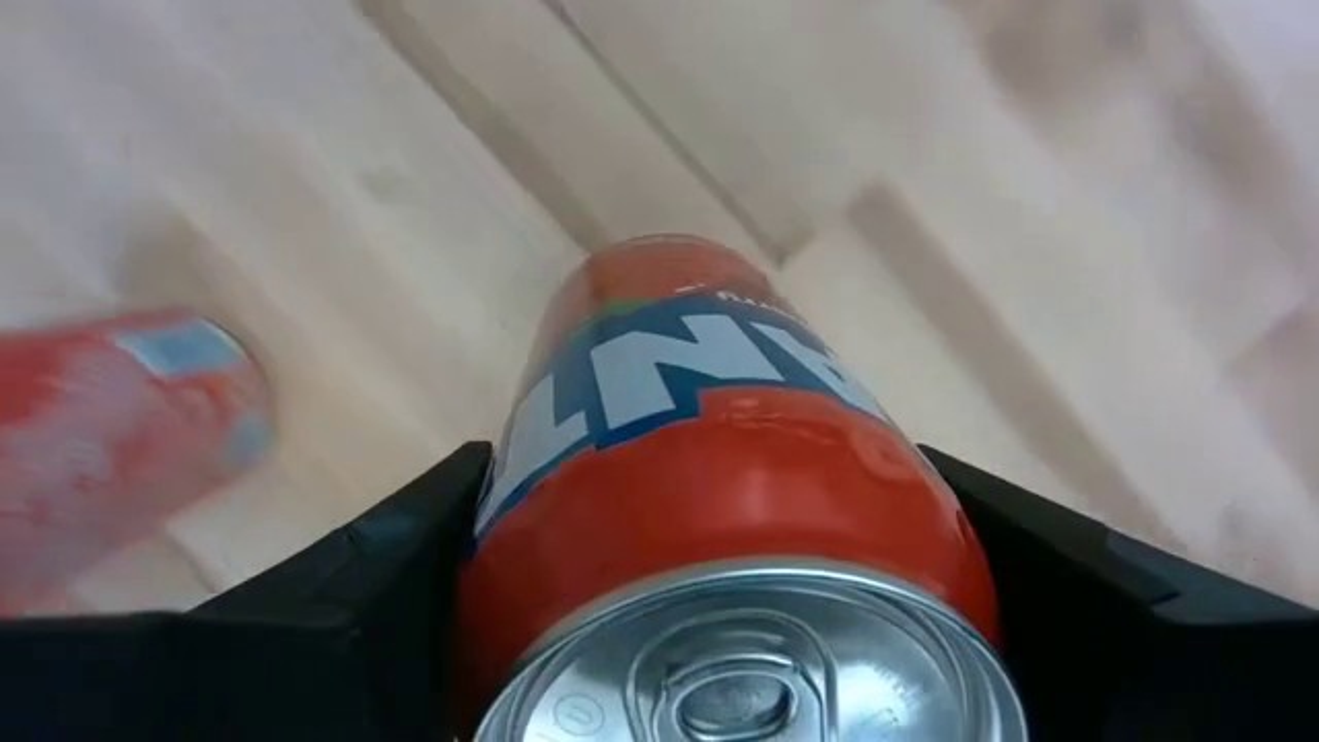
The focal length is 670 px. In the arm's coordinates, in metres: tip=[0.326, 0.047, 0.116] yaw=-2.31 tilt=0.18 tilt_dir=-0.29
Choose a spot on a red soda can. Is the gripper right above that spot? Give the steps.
Red soda can: pixel (712, 477)
Where the gripper would land: (720, 478)
Offset right in the picture ≈ -0.002 m
Offset up in the picture ≈ 0.018 m
Picture right, in the arm's axes = (cos(yaw), sin(yaw)) = (cos(-2.31), sin(-2.31)) = (-0.674, -0.739)
Picture up, in the arm's axes = (-sin(yaw), cos(yaw)) = (0.739, -0.674)
Move = offset right × picture right + offset up × picture up = -0.002 × (-0.674, -0.739) + 0.018 × (0.739, -0.674) = (0.015, -0.011) m
New position = tip + move = (0.326, 0.047) + (0.015, -0.011) = (0.341, 0.036) m
Distance to move = √(0.015² + (-0.011)²) = 0.019 m
Lined up (within 0.02 m)? 0.019 < 0.02, so yes
